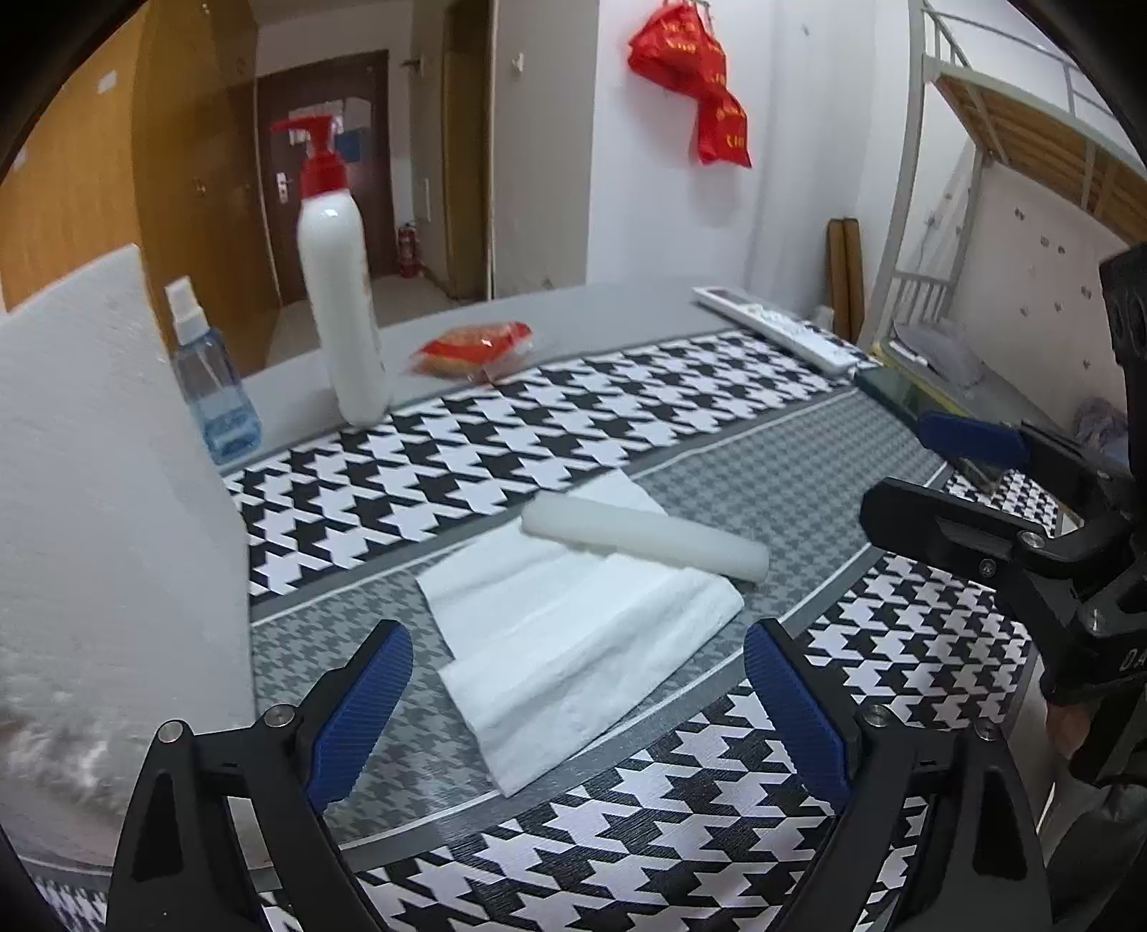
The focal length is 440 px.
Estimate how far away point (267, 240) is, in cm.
231.4
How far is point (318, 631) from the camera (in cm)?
15.4
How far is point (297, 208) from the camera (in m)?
2.302
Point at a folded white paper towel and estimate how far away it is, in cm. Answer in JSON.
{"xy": [574, 631], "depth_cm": 14.8}
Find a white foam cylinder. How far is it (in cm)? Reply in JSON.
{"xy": [646, 538], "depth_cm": 18.4}
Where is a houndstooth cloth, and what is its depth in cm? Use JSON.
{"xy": [646, 847], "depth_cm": 10.5}
